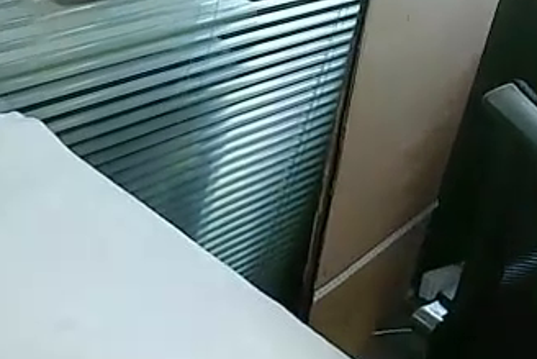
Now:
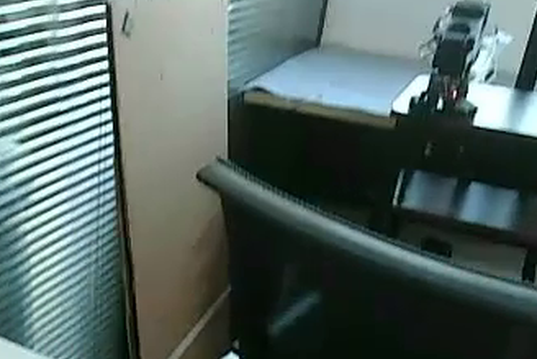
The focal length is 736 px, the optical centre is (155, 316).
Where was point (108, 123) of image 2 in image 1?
out of view
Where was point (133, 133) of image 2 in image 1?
[383, 11]
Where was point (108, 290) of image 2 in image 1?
[300, 183]
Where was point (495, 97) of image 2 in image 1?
out of view
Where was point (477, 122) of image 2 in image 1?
out of view
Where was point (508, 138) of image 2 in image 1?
out of view
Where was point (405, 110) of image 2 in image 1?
out of view
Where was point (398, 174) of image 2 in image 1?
out of view
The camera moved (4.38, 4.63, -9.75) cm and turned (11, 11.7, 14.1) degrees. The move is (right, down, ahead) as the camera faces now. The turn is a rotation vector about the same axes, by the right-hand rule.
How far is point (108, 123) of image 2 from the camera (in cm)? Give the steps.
Same point in image 1: out of view, so can't triangulate
Estimated depth ≈ 129.2 cm
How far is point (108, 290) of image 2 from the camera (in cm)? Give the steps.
Same point in image 1: (300, 183)
Lens distortion: small
Corrected for the turn = (300, 183) rotated by (-11, -11.7, -14.1) degrees = (129, 314)
Disparity in y = 314 − 290 = 24 px
Pixels from centre = 314 − 316 = -2 px
Depth = (focal length × move down − pixels from centre × move ahead) ÷ disparity = (736 × 4.63 − (-2) × (-9.75)) ÷ 24 = (3407.68 − 19.5) ÷ 24 = 3388.18 ÷ 24 = 141.2 cm
